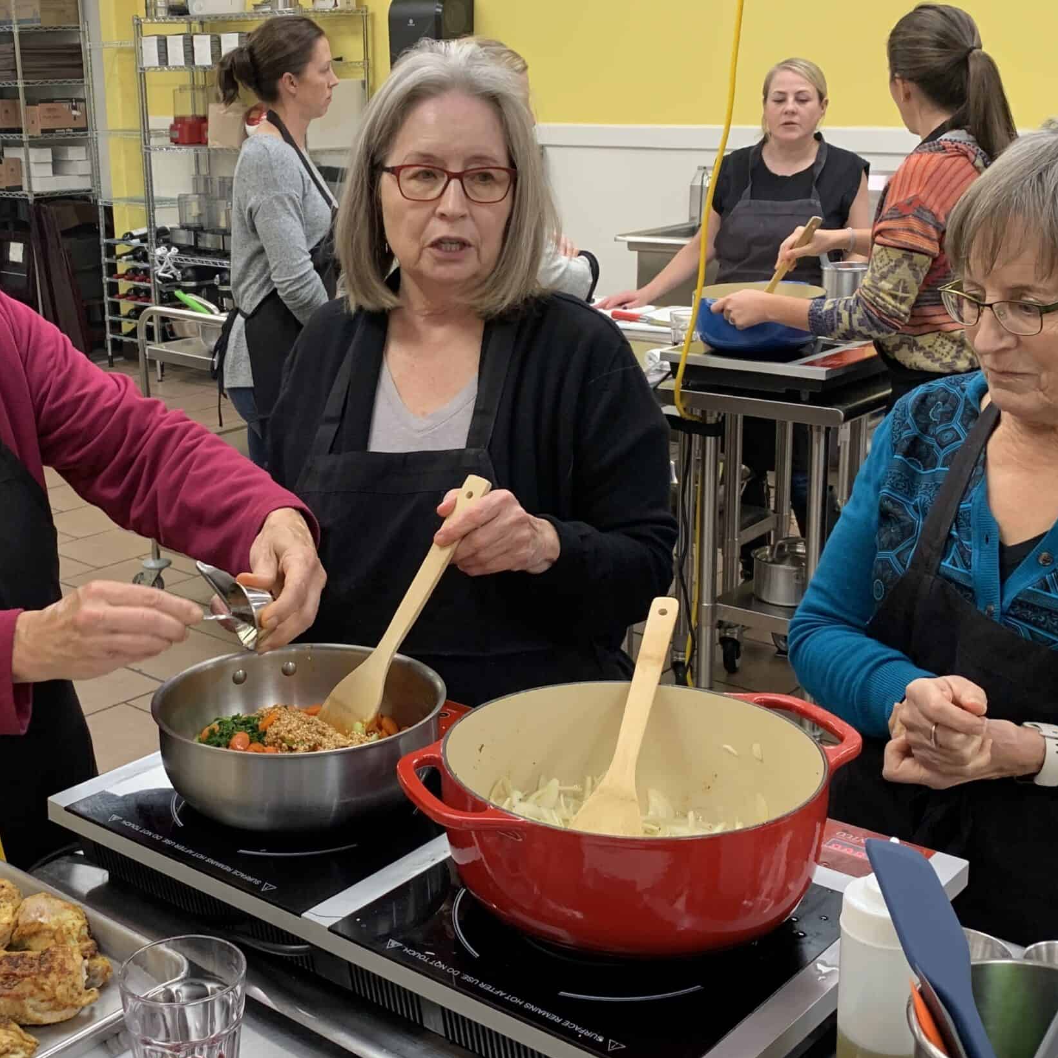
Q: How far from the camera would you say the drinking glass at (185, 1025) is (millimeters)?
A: 1421 millimeters
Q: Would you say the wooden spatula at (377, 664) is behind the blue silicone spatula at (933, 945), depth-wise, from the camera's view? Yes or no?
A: yes
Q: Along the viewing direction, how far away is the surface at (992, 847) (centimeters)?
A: 187.1 centimeters
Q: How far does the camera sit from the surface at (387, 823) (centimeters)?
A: 164.2 centimeters
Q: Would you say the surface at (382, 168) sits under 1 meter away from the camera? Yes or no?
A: no
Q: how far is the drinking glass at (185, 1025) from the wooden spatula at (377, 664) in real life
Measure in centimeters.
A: 41.6 centimeters
